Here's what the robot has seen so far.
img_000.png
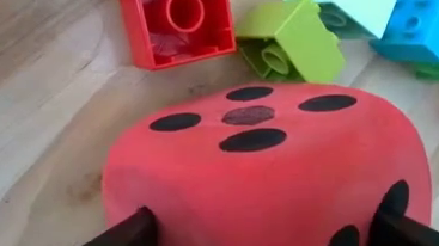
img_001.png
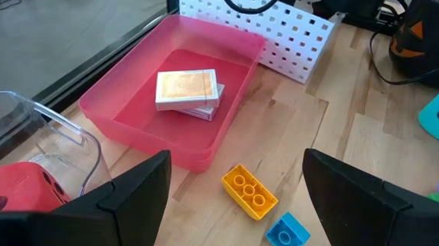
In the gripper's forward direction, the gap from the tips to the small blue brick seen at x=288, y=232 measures 10.1 centimeters.
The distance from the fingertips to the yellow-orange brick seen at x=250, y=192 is 20.1 centimeters.
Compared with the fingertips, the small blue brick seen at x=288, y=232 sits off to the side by 6.4 centimeters to the right.
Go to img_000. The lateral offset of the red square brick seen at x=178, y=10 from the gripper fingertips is 2.7 centimeters to the left.
